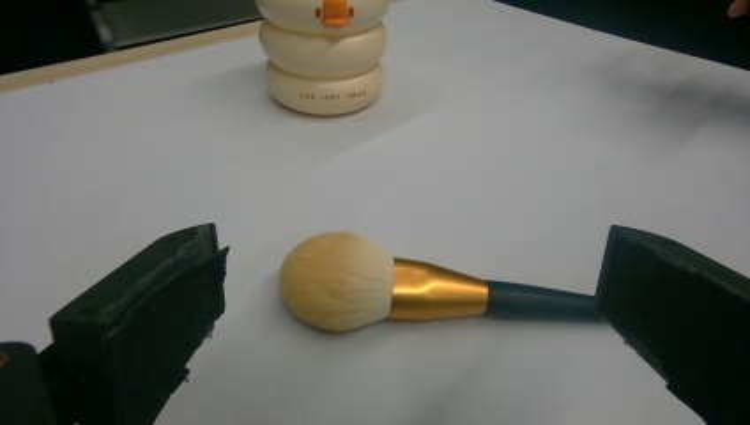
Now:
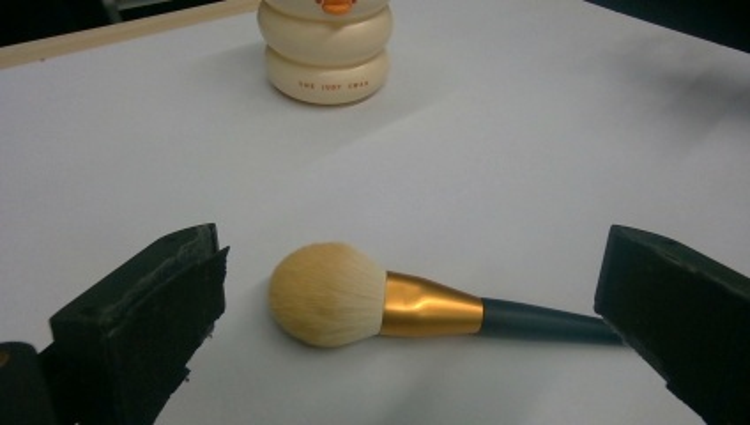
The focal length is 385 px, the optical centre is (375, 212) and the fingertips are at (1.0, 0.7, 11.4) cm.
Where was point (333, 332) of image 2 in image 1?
[344, 313]
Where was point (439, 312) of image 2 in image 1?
[446, 294]
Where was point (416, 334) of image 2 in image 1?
[424, 316]
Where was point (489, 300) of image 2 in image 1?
[494, 282]
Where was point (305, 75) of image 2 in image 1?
[305, 87]
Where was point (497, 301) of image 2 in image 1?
[503, 284]
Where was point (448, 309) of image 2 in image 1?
[454, 291]
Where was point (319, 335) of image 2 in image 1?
[330, 317]
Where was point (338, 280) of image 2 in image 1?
[348, 263]
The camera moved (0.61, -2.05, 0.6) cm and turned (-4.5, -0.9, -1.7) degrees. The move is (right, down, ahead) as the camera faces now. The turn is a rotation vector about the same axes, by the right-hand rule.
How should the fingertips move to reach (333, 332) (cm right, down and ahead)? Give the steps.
Same point in image 1: (344, 313)
Lens distortion: small
Without the rotation = (344, 313) rotated by (4.5, 0.9, 1.7) degrees = (348, 280)
Parallax in y = 280 - 332 = -52 px
Pixels from centre = 280 - 212 = 68 px
Depth = (focal length * move down - pixels from centre * move ahead) / parallax = (385 * (-2.05) - 68 * 0.6) / (-52) = (-789.25 - 40.8) / (-52) = -830.05 / (-52) = 16.0 cm
Right of the camera = (x - centre x) * depth / focal length = (333 - 375) * 16.0 / 385 = -1.7 cm
Down from the camera = (y - centre y) * depth / focal length = (332 - 212) * 16.0 / 385 = 5.0 cm
From the fingertips = (right, down, depth) - fingertips = (-1.7, 5.0, 16.0) - (1.0, 0.7, 11.4) = (-2.7, 4.3, 4.6) cm
Between the fingers? no
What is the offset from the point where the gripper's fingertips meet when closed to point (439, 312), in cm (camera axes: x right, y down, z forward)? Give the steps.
Same point in image 1: (446, 294)
Lens distortion: small
Without the rotation = (446, 294) rotated by (4.5, 0.9, 1.7) degrees = (449, 265)
Parallax in y = 265 - 312 = -47 px
Pixels from centre = 265 - 212 = 53 px
Depth = (focal length * move down - pixels from centre * move ahead) / parallax = (385 * (-2.05) - 53 * 0.6) / (-47) = (-789.25 - 31.8) / (-47) = -821.05 / (-47) = 17.5 cm
Right of the camera = (x - centre x) * depth / focal length = (439 - 375) * 17.5 / 385 = 2.9 cm
Down from the camera = (y - centre y) * depth / focal length = (312 - 212) * 17.5 / 385 = 4.5 cm
From the fingertips = (right, down, depth) - fingertips = (2.9, 4.5, 17.5) - (1.0, 0.7, 11.4) = (1.9, 3.8, 6.1) cm
Between the fingers? no
